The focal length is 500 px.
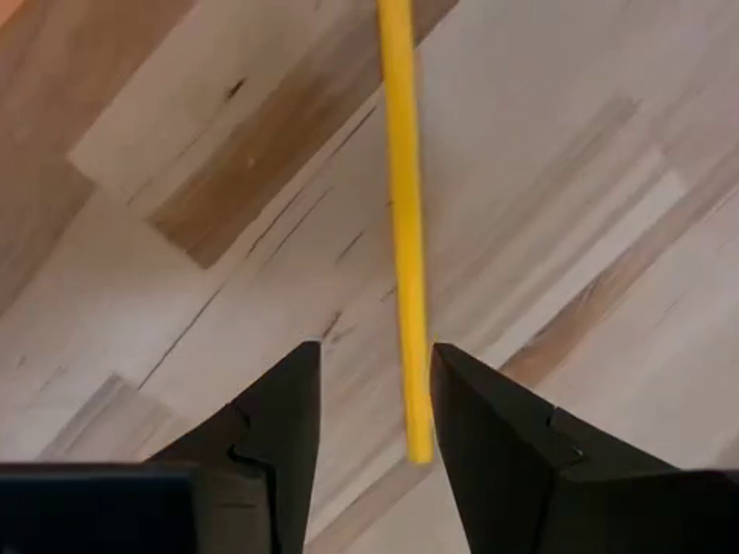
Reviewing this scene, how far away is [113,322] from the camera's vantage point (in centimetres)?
13.1

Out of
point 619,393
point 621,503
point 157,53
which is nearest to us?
point 621,503

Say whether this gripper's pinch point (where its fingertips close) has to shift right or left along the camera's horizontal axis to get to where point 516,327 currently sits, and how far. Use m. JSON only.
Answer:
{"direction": "right", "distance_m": 0.042}

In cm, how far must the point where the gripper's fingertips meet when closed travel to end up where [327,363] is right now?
4.1

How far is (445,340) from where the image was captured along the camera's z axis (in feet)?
0.502

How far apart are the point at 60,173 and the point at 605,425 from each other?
18.5 cm

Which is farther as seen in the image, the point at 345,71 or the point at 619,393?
the point at 619,393

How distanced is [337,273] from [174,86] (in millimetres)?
62

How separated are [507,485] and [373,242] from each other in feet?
0.263

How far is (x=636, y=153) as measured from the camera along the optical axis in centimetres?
14.5

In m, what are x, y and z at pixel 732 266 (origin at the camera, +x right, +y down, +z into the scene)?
(0.115, -0.003, 0.165)

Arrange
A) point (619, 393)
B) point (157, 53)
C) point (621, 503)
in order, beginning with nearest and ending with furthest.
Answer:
point (621, 503)
point (157, 53)
point (619, 393)

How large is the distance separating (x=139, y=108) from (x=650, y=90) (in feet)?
0.440

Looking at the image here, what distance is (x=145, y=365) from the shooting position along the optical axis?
0.136 m

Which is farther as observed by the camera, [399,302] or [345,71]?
[399,302]

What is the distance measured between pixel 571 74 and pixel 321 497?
14.7 cm

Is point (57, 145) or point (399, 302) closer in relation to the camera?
point (57, 145)

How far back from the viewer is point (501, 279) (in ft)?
0.492

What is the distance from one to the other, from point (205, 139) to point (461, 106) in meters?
0.066

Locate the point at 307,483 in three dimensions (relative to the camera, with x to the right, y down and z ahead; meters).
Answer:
(-0.011, 0.036, 0.086)

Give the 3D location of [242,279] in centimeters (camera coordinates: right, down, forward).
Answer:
(-3.5, 0.1, 13.4)

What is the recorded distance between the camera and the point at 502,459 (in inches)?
2.84

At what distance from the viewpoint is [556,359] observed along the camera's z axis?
163 mm

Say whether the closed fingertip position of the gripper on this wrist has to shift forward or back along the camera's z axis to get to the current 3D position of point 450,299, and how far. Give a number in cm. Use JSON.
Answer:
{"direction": "forward", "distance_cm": 3.9}

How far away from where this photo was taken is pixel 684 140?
0.482 feet

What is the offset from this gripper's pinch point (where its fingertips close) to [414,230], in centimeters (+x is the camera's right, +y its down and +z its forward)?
(0.9, -3.3, 2.8)

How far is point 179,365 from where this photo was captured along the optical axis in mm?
138
